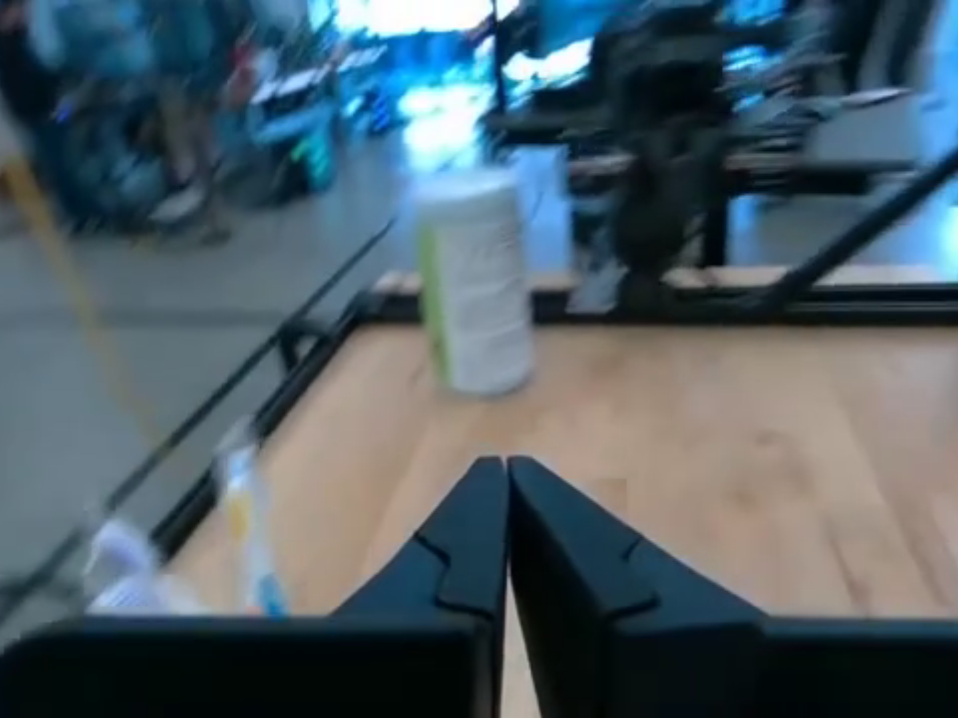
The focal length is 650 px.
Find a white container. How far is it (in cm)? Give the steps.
Position in the image: (478, 310)
Opposite edges: (463, 172), (484, 393)
Span in pixels = sqrt((484 - 463)^2 + (393 - 172)^2) = 222 px
Actual span: about 21.4 cm
Distance from the camera = focal length * actual span / span in pixels = 650 * 21.4 / 222 = 62.7 cm
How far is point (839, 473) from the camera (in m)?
0.498
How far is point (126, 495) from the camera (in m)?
1.986
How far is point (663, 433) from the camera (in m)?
0.570
